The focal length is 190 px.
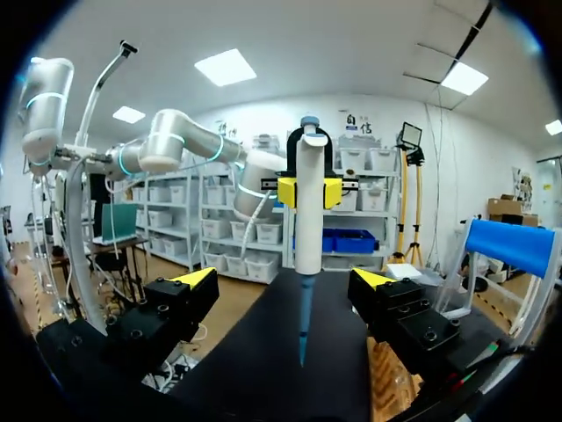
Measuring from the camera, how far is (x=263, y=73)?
6.346 feet

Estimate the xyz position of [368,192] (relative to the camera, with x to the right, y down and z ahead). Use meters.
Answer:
(0.833, -0.140, 1.719)

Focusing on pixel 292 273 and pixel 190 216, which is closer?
pixel 292 273

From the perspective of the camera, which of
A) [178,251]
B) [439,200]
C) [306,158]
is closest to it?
[306,158]

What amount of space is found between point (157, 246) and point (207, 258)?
4.167 feet

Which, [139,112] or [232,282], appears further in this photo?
[139,112]

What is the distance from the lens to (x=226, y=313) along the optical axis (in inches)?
57.60

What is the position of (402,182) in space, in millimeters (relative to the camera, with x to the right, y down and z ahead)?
(1170, -235, 1568)

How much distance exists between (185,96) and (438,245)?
447.7 cm

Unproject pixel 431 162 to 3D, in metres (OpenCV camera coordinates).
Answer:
(2.052, -0.613, 1.942)

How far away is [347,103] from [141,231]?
14.101 ft

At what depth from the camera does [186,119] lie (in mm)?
466

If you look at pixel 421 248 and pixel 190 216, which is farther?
pixel 190 216

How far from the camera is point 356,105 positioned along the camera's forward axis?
221.4 centimetres

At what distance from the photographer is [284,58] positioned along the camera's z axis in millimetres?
1635

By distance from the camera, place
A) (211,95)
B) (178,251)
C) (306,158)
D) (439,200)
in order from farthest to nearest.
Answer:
(178,251) → (211,95) → (439,200) → (306,158)

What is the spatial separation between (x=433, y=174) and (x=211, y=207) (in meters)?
3.029

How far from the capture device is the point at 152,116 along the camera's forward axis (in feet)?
9.013

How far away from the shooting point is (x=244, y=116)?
8.713 ft

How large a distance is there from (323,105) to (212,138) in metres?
2.271

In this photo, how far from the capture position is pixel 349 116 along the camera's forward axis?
2253mm

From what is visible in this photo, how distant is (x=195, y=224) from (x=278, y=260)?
1.484m

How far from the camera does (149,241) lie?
8.814 feet
